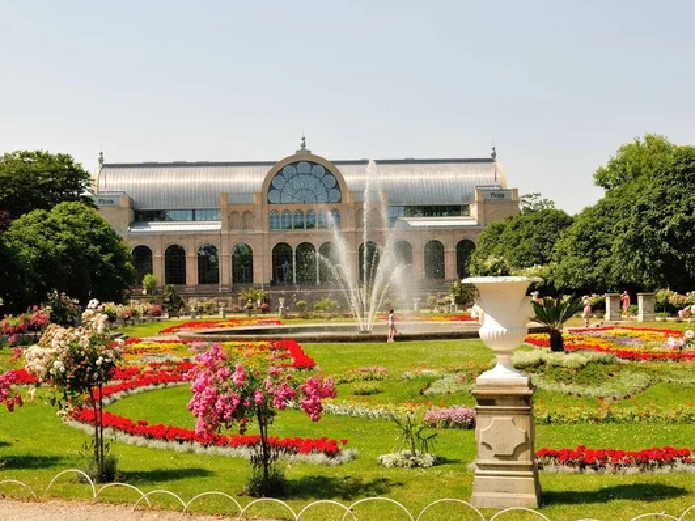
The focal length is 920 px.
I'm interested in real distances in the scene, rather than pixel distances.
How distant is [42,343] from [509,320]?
5463mm

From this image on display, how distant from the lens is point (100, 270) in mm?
56612

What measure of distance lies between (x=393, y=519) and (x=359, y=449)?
4001mm

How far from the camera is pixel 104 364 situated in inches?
405

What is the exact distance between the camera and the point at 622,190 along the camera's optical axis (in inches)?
2322

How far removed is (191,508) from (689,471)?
553cm

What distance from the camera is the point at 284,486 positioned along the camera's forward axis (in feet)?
32.2

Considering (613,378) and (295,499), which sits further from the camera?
(613,378)

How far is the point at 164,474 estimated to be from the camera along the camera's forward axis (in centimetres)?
1080

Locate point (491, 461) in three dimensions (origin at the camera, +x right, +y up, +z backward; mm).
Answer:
(1392, -1943, -8932)

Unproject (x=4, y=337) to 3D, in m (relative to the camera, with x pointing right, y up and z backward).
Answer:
(-12.55, -2.80, -33.50)

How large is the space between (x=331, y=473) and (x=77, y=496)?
294cm

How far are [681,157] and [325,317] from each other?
2023 cm

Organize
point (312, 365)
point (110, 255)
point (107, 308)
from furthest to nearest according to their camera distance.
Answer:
point (110, 255), point (107, 308), point (312, 365)

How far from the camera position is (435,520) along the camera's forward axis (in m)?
8.49

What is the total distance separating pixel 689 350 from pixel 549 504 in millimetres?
16945

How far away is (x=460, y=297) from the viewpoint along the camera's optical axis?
2433 inches

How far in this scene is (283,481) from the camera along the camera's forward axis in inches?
387

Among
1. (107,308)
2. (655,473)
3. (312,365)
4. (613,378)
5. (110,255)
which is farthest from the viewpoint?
(110,255)

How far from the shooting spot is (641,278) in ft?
148

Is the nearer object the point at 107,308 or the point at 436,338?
the point at 436,338

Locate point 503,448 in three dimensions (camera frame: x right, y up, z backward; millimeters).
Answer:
(1499, -1809, -8895)

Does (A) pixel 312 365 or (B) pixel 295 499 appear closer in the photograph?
(B) pixel 295 499
